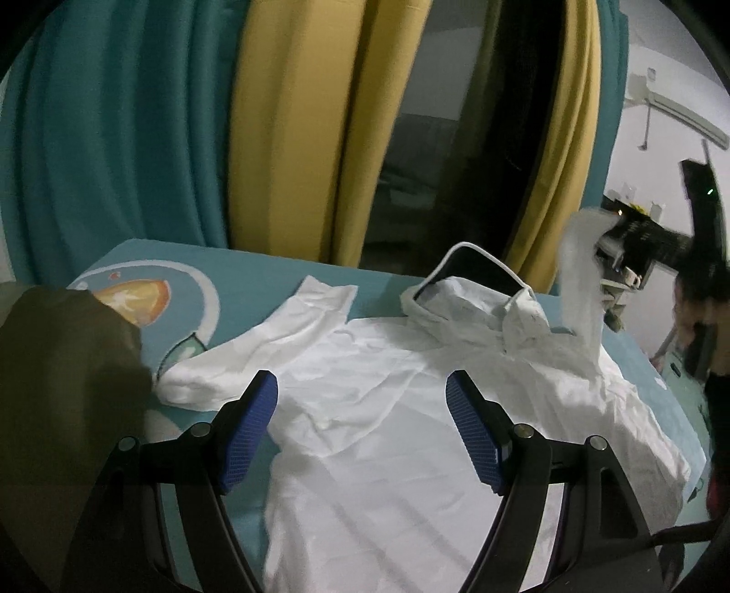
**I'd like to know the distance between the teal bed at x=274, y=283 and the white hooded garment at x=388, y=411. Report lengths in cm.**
24.0cm

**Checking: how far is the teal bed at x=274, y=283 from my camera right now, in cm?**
39.1cm

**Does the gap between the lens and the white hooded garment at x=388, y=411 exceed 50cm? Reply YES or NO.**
NO

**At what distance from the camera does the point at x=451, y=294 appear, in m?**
0.440m

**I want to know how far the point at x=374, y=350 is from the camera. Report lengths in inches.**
12.7in

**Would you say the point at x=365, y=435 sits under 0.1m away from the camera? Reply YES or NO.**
NO

